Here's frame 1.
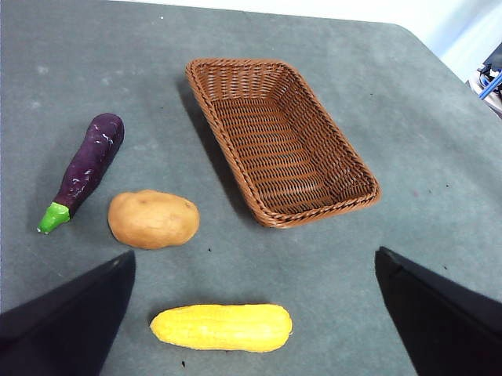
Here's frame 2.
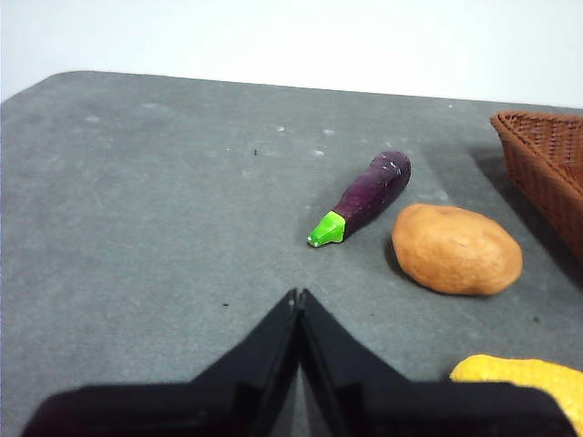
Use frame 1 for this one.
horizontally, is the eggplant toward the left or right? Left
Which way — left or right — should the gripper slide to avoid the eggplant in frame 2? Left
